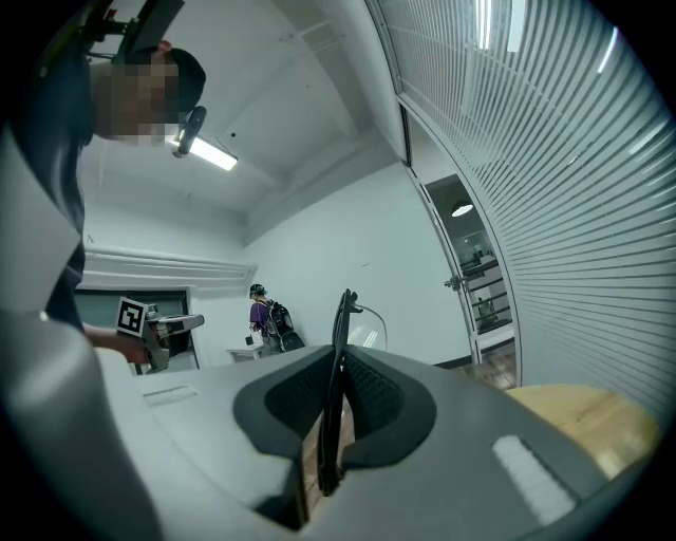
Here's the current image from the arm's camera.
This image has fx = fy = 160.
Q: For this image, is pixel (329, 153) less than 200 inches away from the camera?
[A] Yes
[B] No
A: [A] Yes
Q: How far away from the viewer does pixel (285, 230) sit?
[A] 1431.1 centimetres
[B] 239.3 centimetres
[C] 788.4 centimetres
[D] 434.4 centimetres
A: [B] 239.3 centimetres
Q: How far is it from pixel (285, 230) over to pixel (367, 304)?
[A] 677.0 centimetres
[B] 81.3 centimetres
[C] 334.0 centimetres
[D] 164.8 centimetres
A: [D] 164.8 centimetres
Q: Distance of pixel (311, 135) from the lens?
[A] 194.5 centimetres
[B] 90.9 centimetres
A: [A] 194.5 centimetres
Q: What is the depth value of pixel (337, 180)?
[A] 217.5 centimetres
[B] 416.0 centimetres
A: [A] 217.5 centimetres
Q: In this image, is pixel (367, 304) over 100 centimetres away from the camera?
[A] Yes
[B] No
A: [A] Yes
